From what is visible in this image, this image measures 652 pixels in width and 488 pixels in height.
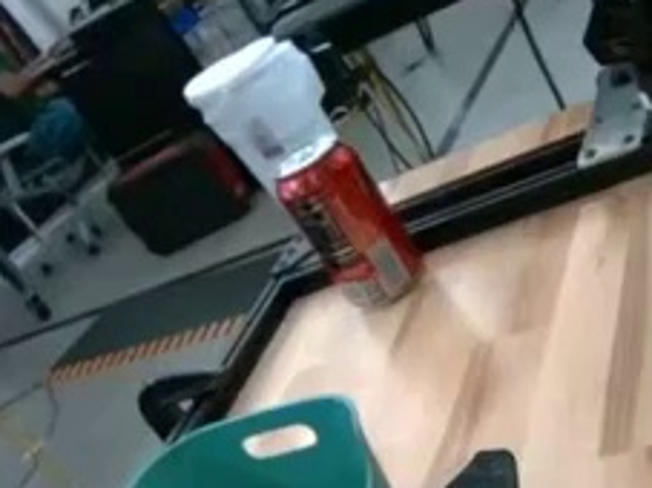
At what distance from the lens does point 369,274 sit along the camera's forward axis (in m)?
0.690

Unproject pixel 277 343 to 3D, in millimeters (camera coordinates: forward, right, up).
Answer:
(759, -36, -80)

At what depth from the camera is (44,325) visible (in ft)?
15.537

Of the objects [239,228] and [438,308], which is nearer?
[438,308]

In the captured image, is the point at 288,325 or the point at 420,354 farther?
the point at 288,325

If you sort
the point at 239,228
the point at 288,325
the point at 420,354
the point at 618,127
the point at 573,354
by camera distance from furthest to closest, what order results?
the point at 239,228 > the point at 288,325 > the point at 618,127 > the point at 420,354 > the point at 573,354

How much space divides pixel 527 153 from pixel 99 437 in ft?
9.098

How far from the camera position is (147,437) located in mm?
3045

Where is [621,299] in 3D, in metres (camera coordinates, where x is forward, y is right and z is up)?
(0.530, 0.174, -0.032)

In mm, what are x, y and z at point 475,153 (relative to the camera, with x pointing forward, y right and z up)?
(834, 135, 81)

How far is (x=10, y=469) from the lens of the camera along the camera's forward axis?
3470mm

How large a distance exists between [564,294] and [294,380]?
0.219 m

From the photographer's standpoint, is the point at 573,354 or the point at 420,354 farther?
the point at 420,354

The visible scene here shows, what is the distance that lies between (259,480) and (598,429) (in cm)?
18.5

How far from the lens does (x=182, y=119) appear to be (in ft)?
15.012

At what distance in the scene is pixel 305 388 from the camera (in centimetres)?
66.7

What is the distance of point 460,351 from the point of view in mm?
586

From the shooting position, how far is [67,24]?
4.700m

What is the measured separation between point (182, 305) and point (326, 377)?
129.68 inches

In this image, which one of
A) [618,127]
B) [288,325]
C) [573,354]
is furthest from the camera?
[288,325]

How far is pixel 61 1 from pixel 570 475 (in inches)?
182.91

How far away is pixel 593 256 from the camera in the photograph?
0.592 m

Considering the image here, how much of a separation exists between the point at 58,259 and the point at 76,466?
250.5cm
